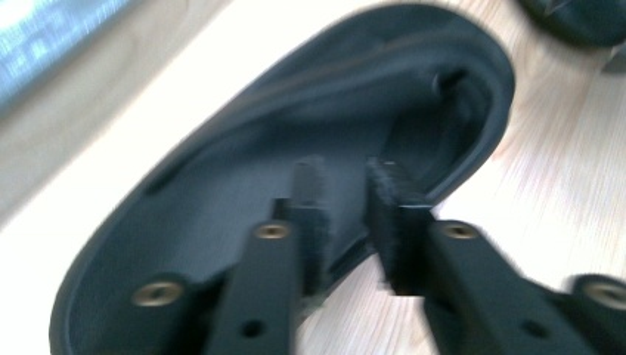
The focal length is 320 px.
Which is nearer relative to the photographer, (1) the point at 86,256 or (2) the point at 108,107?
(1) the point at 86,256

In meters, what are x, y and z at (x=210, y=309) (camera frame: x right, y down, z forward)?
(-0.021, 0.027, 0.066)

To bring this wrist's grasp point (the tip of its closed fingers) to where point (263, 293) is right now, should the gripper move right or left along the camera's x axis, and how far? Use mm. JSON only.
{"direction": "left", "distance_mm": 19}

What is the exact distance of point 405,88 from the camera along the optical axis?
0.157 meters

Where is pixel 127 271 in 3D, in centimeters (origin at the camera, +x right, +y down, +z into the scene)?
(-7.9, 4.0, 13.6)

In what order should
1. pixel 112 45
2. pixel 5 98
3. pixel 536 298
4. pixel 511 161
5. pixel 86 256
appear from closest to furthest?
pixel 536 298 < pixel 86 256 < pixel 5 98 < pixel 112 45 < pixel 511 161

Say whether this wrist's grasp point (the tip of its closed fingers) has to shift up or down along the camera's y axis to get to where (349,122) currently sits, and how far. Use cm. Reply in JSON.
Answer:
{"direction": "up", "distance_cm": 3.0}

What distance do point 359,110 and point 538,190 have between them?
140 millimetres

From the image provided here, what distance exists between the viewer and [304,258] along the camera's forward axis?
0.261 feet

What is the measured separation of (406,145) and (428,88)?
3.0cm

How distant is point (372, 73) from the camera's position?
151 mm

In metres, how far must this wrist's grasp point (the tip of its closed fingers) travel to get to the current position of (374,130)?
0.065

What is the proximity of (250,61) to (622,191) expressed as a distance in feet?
0.887

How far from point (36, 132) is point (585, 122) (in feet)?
1.138

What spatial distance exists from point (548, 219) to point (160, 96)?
9.76 inches

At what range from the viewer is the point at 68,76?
6.53 inches

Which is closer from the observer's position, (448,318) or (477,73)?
(448,318)

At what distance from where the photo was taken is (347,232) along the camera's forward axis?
16.1cm

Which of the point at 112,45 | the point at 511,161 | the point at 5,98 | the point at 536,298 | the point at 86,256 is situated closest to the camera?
the point at 536,298

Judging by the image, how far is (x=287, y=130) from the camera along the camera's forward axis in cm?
16.1

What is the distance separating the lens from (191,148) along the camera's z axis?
150 mm

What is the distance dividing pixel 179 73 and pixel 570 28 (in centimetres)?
28.4

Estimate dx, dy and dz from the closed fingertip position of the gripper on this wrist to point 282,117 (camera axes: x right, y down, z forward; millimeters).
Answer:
(-25, -31, 44)

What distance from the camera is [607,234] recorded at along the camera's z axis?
0.213 metres

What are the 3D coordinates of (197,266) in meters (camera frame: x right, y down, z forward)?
(-0.054, 0.042, 0.149)

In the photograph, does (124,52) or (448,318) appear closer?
(448,318)

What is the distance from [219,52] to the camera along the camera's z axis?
0.615 feet
